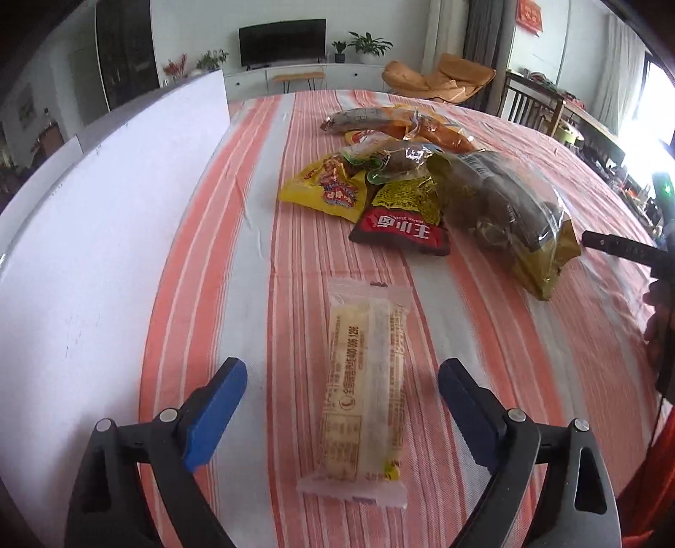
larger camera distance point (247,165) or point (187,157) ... Point (247,165)
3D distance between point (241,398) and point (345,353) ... 5.4cm
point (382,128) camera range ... 25.9cm
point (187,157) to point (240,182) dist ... 5.9cm
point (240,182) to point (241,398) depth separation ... 10.4cm
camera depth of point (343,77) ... 189.1cm
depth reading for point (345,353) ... 11.1cm
